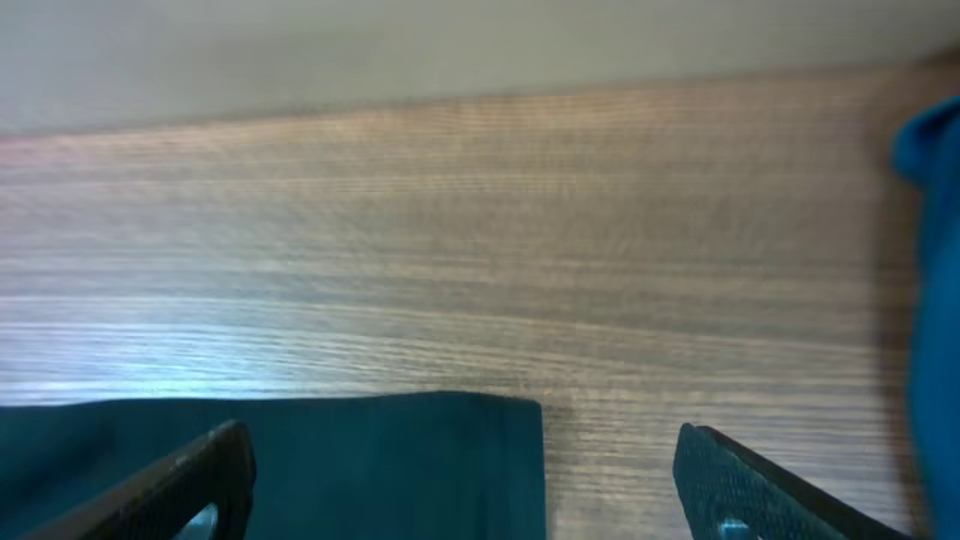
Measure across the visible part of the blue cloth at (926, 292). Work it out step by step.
True size ≈ 14.1 cm
Opposite edges: (926, 113), (926, 491)
Size in pixels = 491 − 113 = 378 px
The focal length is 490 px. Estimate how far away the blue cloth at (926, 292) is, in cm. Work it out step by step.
Depth = focal length × true size ÷ size in pixels = 490 × 14.1 ÷ 378 = 18.3 cm
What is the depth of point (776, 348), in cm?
18.2
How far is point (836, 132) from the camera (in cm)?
21.2
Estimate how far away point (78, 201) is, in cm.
25.0
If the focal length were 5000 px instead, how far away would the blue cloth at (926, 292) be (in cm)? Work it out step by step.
Depth = focal length × true size ÷ size in pixels = 5000 × 14.1 ÷ 378 = 186.5 cm
